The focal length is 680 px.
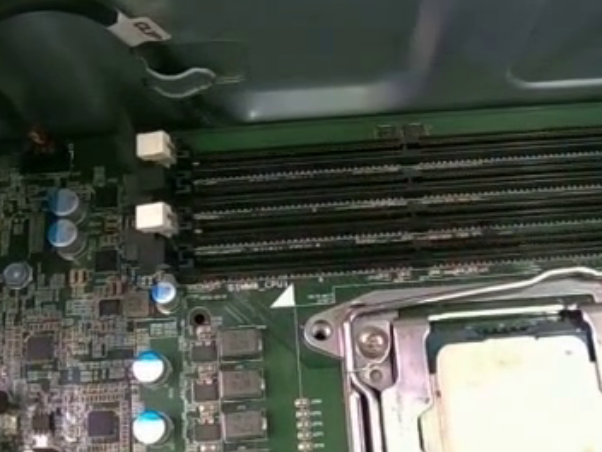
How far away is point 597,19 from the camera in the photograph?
17.4 cm

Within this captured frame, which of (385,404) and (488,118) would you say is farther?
(488,118)

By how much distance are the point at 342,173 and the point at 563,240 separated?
0.063 m

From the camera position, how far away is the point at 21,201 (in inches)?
7.62

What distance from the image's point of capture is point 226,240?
0.614 ft

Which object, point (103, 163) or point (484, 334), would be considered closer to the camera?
point (484, 334)

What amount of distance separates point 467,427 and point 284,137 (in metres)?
0.095

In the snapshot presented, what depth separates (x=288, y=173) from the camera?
19.6 cm

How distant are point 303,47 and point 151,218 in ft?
0.192

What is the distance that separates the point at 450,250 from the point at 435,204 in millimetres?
14

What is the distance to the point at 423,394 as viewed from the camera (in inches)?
6.64

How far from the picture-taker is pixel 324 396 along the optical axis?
17.5 centimetres

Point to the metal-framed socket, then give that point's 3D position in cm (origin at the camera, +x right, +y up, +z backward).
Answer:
(373, 437), at (1.8, -5.3, -16.7)

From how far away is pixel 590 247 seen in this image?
188 millimetres

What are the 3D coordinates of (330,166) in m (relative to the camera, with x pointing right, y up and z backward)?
(0.008, 0.017, -0.196)

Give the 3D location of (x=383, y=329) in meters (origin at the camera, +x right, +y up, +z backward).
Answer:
(0.021, -0.027, -0.175)

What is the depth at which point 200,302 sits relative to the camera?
184 mm
